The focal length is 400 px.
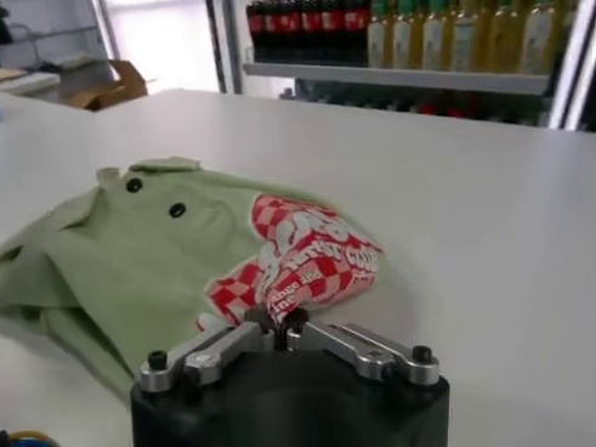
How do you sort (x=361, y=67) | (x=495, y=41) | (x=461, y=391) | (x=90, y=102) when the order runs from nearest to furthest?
(x=461, y=391) → (x=495, y=41) → (x=361, y=67) → (x=90, y=102)

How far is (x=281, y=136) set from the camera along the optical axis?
1.768 feet

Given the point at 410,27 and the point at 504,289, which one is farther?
the point at 410,27

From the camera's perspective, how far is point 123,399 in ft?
0.731

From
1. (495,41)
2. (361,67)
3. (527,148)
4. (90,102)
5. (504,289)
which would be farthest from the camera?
(90,102)

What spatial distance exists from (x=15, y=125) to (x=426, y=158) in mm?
756

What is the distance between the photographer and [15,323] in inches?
10.88

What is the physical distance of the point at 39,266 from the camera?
0.259 meters

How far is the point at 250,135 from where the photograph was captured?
556mm

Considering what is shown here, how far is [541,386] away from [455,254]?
11.3 cm

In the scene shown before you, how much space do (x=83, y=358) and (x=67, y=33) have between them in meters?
3.240

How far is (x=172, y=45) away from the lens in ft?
8.157

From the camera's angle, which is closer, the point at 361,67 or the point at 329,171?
the point at 329,171

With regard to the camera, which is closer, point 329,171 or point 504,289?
point 504,289

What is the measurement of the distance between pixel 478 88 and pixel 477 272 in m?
0.817

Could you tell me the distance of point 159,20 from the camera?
2452 mm

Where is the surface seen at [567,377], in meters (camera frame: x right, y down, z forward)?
(0.140, 0.080, 0.220)

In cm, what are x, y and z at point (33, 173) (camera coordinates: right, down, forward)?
(-36.7, -7.0, 52.9)

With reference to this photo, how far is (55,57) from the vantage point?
8.980 ft

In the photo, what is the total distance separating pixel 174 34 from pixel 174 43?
51 mm

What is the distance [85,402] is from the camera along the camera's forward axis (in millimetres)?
217

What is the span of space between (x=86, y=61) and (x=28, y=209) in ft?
9.330

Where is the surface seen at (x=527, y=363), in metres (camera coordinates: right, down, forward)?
(0.125, 0.077, 0.228)
